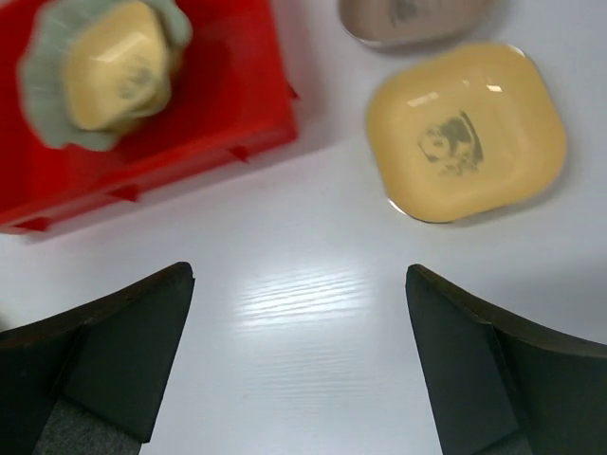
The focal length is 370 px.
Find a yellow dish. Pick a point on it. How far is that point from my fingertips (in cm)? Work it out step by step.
Where the fingertips would meet: pixel (297, 272), depth ≈ 14.9 cm
Yellow dish: pixel (467, 130), depth ≈ 33.4 cm
Ahead = object depth - fingertip depth = 33.4 - 14.9 = 18.5 cm
Right of the fingertips ≈ 14.6 cm
Down from the fingertips ≈ -10.4 cm
Straight-line distance = sqrt(ahead^2 + right^2 + down^2) = sqrt(18.5^2 + 14.6^2 + (-10.4)^2) = 25.8 cm
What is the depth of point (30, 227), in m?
0.443
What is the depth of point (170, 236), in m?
0.415
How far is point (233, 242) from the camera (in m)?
0.389
